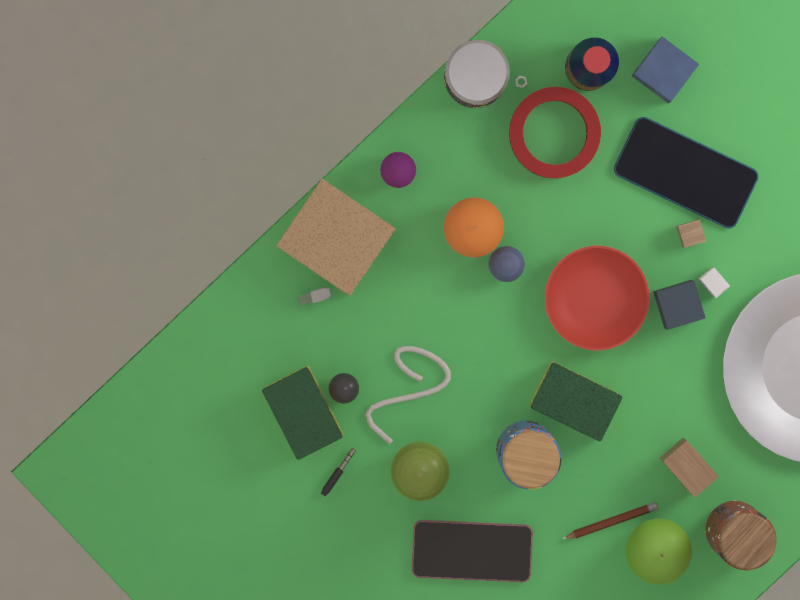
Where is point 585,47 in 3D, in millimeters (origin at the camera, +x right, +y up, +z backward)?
(212, 289, -3182)

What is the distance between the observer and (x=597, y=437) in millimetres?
3270

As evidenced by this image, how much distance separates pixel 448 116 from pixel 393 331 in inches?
10.37

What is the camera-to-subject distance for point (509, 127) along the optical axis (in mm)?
3295

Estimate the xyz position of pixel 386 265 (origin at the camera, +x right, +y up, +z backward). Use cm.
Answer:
(-1.6, 4.1, -330.3)

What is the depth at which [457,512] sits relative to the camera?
3.310m

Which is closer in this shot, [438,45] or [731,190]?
[731,190]

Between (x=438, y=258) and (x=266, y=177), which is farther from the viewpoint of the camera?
(x=266, y=177)

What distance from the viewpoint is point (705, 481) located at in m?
3.260

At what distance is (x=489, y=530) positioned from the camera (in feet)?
10.832

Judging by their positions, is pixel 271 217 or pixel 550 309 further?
pixel 271 217

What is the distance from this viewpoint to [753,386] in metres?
3.296

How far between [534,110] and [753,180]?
0.272 meters

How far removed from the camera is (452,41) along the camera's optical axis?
4.229 m

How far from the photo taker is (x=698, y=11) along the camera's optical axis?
3295mm

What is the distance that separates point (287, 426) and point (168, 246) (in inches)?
40.18

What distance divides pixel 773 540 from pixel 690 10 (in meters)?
0.635
